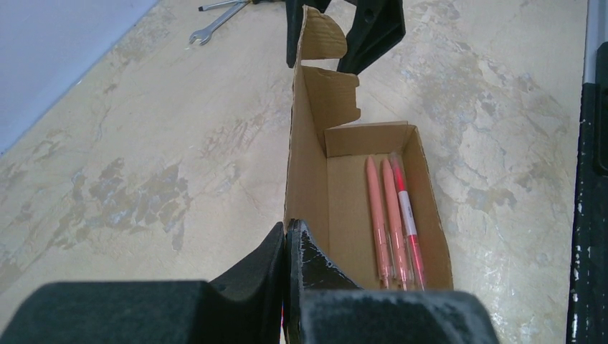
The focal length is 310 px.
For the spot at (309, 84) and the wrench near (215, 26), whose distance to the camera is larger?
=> The wrench near (215, 26).
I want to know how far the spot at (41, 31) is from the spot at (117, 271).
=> About 416 millimetres.
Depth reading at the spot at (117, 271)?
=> About 335 millimetres.
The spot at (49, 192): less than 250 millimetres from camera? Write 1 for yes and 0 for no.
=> 0
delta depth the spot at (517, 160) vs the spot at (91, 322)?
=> About 307 millimetres.
